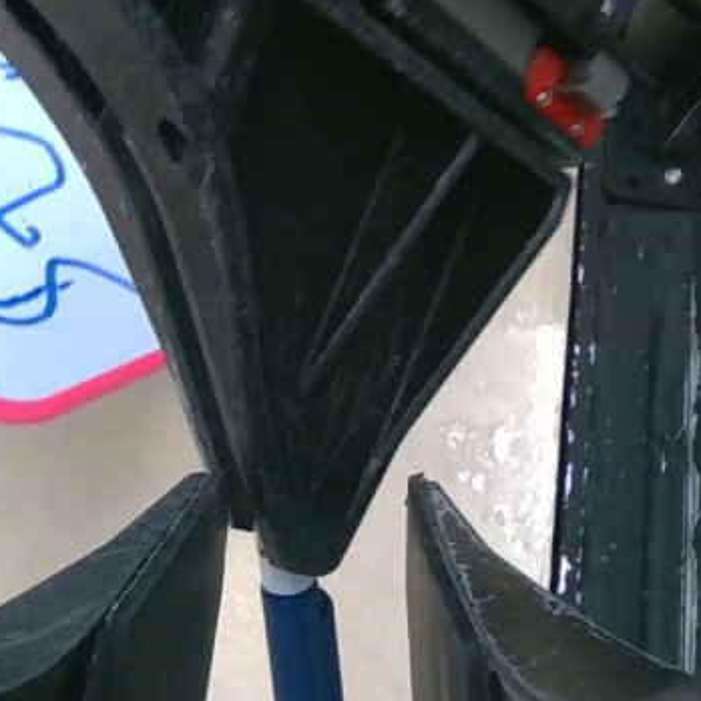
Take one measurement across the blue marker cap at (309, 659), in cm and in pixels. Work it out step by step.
Physical size ≈ 1.3 cm
Endpoints: (271, 664), (337, 656)
Apparent size = √((337 - 271)² + (664 - 656)²) = 66 px
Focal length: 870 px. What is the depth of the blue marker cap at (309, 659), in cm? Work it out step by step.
Distance from the camera = focal length × physical size / apparent size = 870 × 1.3 / 66 = 17.1 cm
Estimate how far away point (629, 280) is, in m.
0.462
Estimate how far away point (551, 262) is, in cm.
46.8
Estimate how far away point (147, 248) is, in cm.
13.3
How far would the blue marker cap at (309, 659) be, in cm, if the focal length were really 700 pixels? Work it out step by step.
Distance from the camera = focal length × physical size / apparent size = 700 × 1.3 / 66 = 13.8 cm
